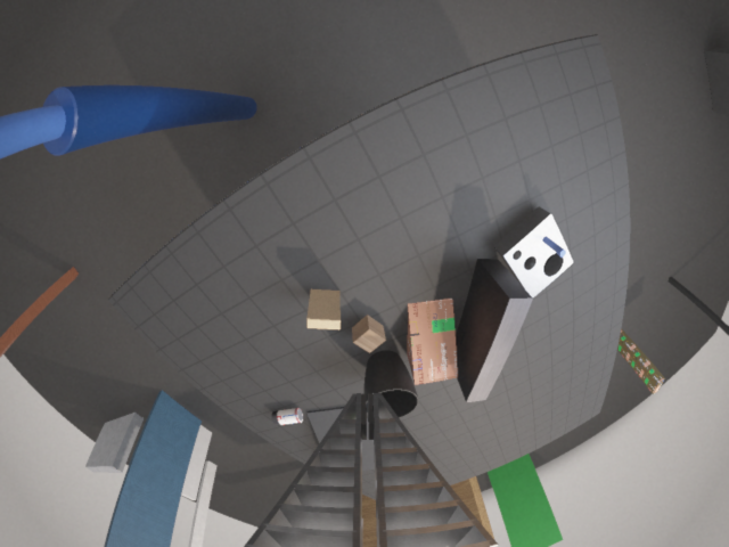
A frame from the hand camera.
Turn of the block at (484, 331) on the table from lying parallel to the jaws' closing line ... 86 degrees
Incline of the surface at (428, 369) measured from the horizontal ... 31 degrees
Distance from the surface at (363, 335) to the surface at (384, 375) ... 6.1 cm
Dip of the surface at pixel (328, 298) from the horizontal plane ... 90 degrees
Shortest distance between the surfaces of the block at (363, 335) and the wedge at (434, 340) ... 3.4 cm
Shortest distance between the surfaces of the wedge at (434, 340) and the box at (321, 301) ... 8.9 cm
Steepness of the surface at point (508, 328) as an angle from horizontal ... 0 degrees
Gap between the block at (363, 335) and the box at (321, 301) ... 4.3 cm
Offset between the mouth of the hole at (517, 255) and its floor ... 1.1 cm
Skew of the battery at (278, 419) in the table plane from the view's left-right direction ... 15 degrees
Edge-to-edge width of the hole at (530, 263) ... 2.1 cm
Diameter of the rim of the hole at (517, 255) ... 1.4 cm
